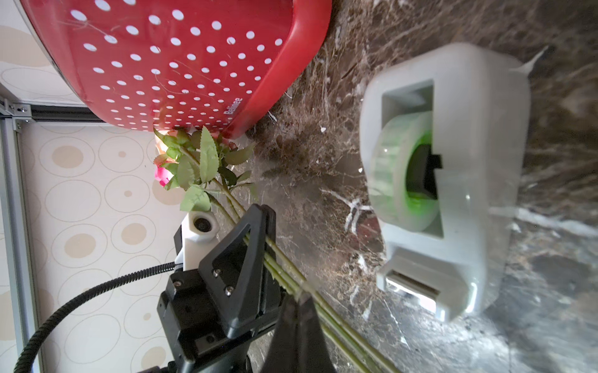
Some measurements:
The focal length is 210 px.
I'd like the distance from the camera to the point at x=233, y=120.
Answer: 0.291 meters.
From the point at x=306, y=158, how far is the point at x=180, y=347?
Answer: 0.182 meters.
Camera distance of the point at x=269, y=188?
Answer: 0.319 meters.
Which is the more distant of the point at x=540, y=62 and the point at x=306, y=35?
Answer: The point at x=306, y=35.
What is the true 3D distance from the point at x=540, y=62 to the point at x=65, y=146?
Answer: 0.862 meters.
